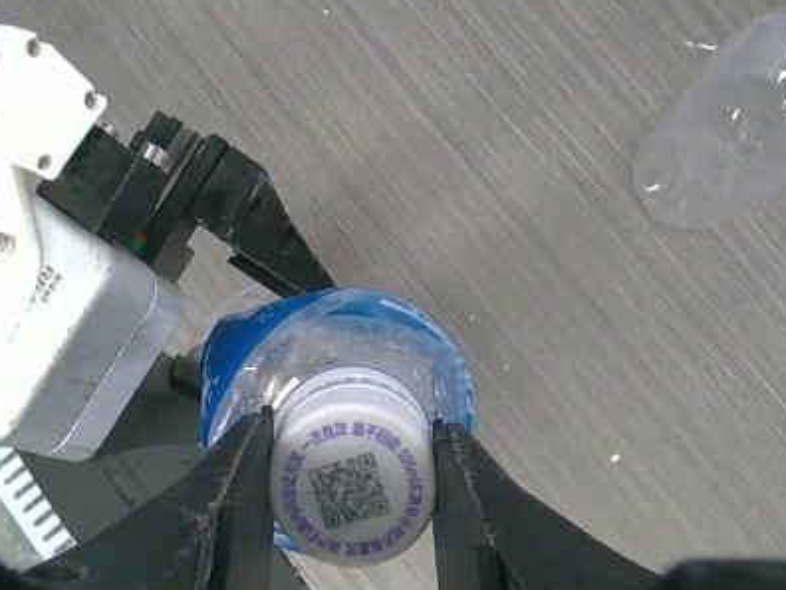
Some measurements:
To keep a tool well away from the plain bottle seen at (781, 100), on which side of the white cap seen at (354, 463) should it wait, left or right in the image?
left
A hand sweeping in sideways from the left side of the frame would come level with which one first, the plain bottle seen at (781, 100) or the white cap seen at (354, 463)?
the white cap
If the plain bottle seen at (781, 100) and the white cap seen at (354, 463) were towed in a line straight toward the camera, would the plain bottle seen at (781, 100) be in front?
no
